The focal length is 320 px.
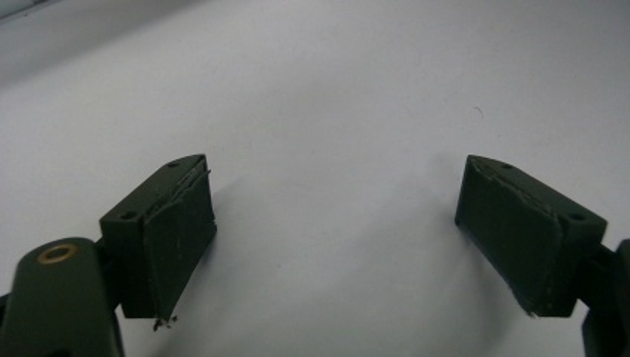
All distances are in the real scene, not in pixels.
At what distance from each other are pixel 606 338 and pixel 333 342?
60 millimetres

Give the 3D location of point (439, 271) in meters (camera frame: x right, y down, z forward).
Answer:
(0.038, 0.029, 0.100)

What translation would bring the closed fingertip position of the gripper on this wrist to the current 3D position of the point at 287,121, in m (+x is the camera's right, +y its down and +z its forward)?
(-0.020, -0.024, 0.011)

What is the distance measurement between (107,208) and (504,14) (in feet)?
0.612

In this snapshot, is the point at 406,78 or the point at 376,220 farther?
the point at 406,78

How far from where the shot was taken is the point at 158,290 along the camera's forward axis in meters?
0.066

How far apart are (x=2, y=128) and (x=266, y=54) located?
10.2 centimetres

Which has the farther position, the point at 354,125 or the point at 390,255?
the point at 354,125

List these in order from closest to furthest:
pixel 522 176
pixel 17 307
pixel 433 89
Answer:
pixel 17 307 < pixel 522 176 < pixel 433 89

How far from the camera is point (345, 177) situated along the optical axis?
0.370 feet

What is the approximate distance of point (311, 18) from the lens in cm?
14.7

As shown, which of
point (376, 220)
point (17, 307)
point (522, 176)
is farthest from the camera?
point (376, 220)

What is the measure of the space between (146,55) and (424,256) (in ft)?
0.441

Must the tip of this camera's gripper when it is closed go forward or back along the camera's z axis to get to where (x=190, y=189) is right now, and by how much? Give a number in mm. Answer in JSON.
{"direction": "back", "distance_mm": 32}

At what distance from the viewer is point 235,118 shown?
0.402 ft

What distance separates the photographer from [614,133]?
0.124 meters

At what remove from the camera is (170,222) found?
70mm

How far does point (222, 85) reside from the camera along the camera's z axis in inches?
5.08

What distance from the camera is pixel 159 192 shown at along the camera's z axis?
0.071 metres

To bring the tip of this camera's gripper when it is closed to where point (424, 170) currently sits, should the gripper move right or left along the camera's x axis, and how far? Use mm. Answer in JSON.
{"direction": "right", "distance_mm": 29}

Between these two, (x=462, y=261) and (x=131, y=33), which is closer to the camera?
(x=462, y=261)

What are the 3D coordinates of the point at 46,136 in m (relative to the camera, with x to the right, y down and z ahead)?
(-0.098, -0.016, 0.117)

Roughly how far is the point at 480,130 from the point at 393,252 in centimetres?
6.1

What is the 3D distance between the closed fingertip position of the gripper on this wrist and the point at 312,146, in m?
0.019

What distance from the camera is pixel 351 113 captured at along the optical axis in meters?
0.125

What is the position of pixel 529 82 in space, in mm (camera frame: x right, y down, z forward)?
(90, -40, 134)

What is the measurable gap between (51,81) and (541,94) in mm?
199
